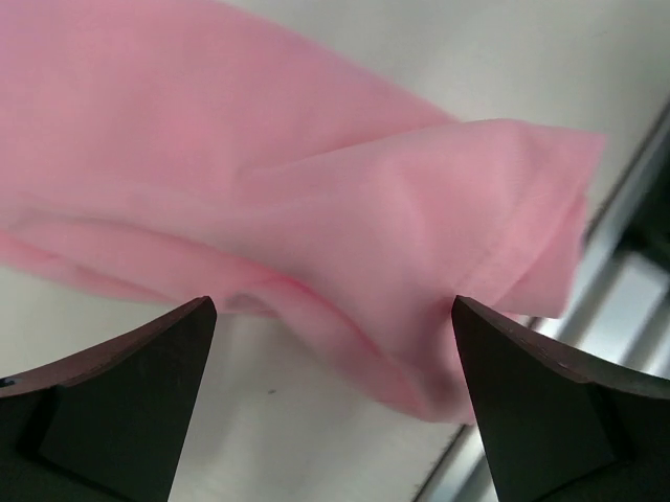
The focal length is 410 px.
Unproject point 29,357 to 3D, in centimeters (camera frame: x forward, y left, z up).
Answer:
(17.6, 13.3, -4.3)

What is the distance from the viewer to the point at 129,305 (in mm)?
177

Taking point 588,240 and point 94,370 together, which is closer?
point 94,370

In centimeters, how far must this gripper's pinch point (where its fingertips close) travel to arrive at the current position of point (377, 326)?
2.1

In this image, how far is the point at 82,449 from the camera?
0.07 meters

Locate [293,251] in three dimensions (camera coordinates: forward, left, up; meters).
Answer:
(0.159, 0.017, 0.002)

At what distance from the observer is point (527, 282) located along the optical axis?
0.546 feet

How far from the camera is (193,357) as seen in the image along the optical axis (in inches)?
5.03

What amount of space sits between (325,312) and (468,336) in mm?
56

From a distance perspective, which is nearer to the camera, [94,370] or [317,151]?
[94,370]

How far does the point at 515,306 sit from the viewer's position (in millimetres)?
167

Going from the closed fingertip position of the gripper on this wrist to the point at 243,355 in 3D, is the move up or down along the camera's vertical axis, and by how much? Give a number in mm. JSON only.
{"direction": "down", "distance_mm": 25}

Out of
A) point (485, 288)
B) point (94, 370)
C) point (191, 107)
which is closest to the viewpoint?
point (94, 370)

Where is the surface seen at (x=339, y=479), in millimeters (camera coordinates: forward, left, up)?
(174, -1, -95)

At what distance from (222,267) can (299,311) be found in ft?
0.12

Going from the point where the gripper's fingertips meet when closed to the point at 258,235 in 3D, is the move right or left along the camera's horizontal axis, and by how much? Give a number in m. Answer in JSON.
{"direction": "left", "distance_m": 0.029}

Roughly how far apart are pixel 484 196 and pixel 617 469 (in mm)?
112

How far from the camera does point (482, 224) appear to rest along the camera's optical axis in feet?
0.52

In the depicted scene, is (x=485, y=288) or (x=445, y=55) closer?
(x=485, y=288)

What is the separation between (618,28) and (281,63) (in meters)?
0.17

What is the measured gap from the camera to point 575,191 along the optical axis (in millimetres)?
167

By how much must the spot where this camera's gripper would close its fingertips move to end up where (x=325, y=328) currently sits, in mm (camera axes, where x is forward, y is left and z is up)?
(15, 3, -11)

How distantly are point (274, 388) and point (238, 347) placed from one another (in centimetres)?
2.4

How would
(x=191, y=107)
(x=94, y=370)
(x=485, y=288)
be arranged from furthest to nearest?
(x=191, y=107)
(x=485, y=288)
(x=94, y=370)

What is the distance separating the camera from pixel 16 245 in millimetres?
174

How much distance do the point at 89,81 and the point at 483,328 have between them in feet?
0.64

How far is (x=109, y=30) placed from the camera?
0.608 ft
